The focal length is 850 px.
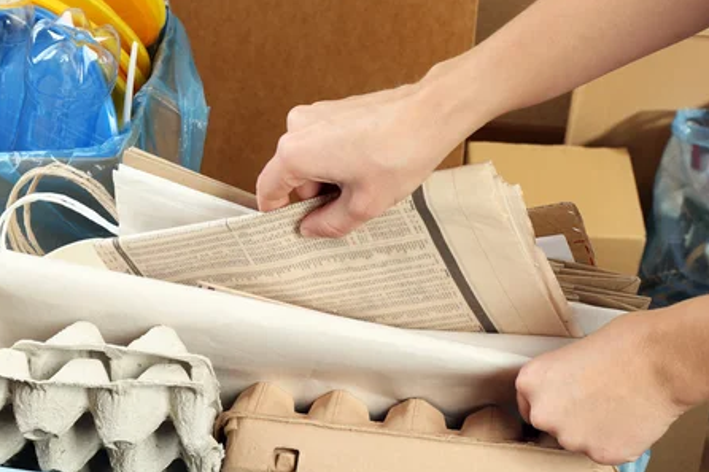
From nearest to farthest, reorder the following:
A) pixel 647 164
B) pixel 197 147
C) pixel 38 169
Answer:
pixel 38 169 < pixel 197 147 < pixel 647 164

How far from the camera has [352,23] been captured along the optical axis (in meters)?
1.30

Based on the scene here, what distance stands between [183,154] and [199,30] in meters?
0.45

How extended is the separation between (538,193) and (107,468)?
1002mm

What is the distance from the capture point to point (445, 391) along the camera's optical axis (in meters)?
0.55

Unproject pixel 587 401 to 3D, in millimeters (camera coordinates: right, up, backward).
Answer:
(134, -95, -492)

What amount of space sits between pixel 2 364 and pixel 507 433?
303mm

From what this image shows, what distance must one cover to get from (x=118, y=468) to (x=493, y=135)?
1480 millimetres

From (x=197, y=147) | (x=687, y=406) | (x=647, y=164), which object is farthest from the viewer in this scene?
(x=647, y=164)

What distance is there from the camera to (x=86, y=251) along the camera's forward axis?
1.86ft

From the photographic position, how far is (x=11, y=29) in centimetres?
75

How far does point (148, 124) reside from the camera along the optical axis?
2.79 ft

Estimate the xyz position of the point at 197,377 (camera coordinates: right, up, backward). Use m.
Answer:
(-0.09, -0.08, -0.49)

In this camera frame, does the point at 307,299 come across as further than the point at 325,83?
No

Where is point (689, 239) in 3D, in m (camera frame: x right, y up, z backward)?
(0.55, -0.01, -1.41)

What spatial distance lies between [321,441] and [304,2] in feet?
3.02

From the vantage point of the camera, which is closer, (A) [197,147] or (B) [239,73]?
(A) [197,147]

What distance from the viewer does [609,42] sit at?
0.58 m

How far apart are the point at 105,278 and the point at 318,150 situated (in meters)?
0.16

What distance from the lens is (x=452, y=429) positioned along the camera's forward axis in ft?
1.83

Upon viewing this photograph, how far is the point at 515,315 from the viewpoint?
564 millimetres

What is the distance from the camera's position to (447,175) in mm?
513
